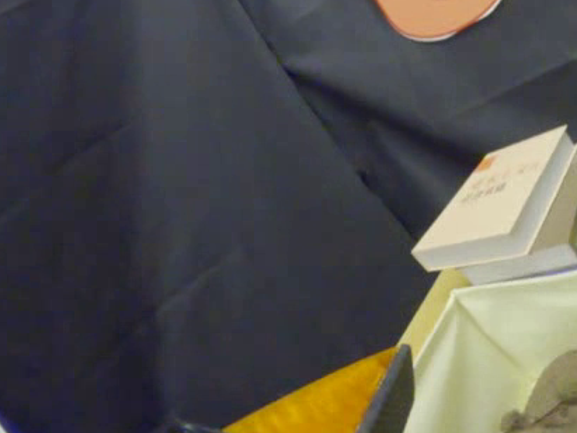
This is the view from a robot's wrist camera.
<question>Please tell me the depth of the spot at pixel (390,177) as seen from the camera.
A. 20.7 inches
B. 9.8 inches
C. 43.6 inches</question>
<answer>C</answer>
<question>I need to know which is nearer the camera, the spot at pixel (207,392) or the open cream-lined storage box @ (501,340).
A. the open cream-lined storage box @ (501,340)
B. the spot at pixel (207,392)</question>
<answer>A</answer>
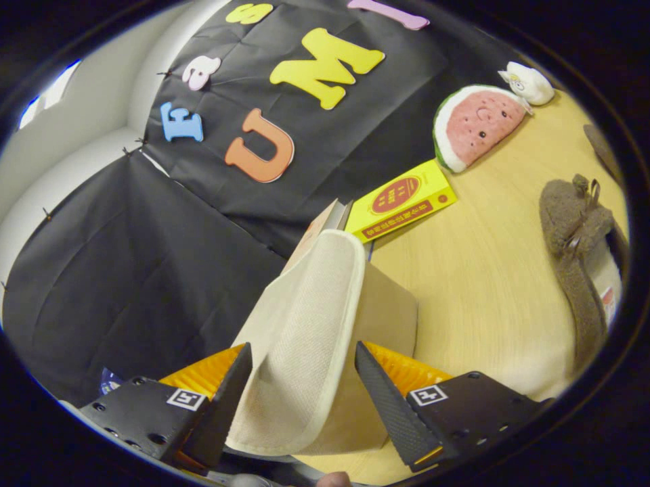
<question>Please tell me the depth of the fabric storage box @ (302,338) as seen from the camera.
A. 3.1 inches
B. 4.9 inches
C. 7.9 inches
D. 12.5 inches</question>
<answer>B</answer>
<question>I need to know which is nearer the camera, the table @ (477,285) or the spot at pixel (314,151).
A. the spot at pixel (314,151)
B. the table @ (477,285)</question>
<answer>B</answer>
